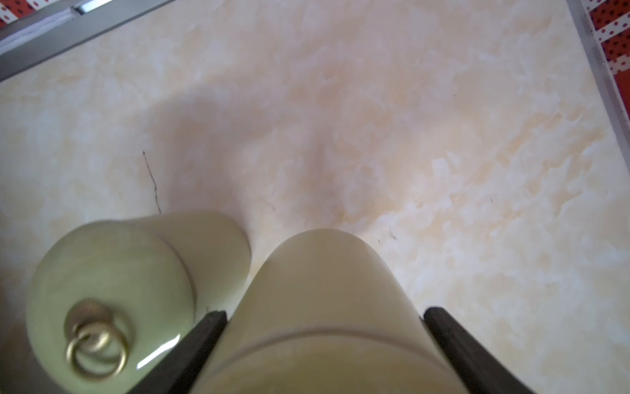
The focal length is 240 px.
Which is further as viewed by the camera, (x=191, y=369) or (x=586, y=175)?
(x=586, y=175)

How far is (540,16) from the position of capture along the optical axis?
0.622ft

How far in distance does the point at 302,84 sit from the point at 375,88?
2.42 inches

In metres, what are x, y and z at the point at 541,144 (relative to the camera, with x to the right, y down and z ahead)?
(0.186, -0.040, 0.189)

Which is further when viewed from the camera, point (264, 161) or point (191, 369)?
point (264, 161)

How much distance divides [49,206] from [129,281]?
7.13 inches

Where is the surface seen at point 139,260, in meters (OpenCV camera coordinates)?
(-0.079, 0.027, 0.109)

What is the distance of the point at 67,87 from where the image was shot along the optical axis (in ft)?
0.707

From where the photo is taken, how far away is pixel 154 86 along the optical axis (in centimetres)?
20.9

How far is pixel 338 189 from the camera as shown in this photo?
0.647ft

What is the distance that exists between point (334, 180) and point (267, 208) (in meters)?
0.060

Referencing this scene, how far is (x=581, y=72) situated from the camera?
188 mm

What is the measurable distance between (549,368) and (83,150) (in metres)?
0.427

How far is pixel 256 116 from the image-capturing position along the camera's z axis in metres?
0.203

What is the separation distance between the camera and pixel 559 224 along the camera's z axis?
0.616 feet

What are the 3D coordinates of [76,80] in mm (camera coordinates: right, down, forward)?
(-211, -96, 215)

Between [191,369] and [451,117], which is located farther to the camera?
[451,117]

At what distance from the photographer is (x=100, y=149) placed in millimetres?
211

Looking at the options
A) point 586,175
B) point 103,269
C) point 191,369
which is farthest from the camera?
point 586,175

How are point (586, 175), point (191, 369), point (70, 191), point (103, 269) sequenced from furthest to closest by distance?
1. point (70, 191)
2. point (586, 175)
3. point (103, 269)
4. point (191, 369)

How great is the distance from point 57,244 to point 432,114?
24.8 centimetres

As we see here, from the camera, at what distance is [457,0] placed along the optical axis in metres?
0.193

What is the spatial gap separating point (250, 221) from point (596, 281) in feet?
0.937
